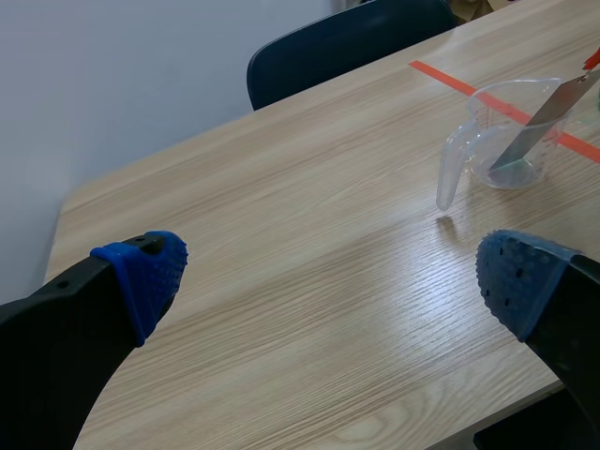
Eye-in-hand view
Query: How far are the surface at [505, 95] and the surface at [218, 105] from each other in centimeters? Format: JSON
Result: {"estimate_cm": 76.8}
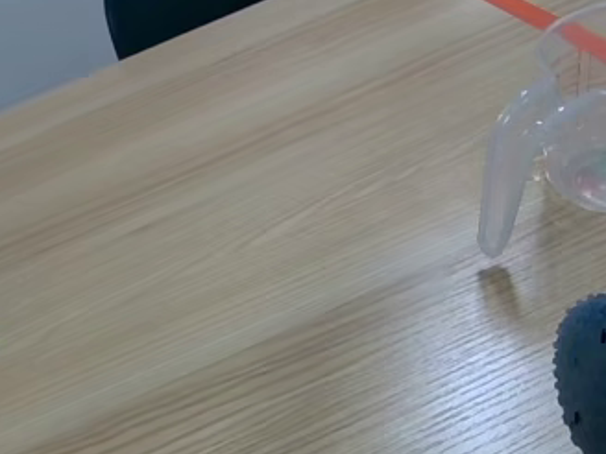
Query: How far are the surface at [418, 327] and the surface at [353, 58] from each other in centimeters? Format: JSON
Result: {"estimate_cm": 28.7}
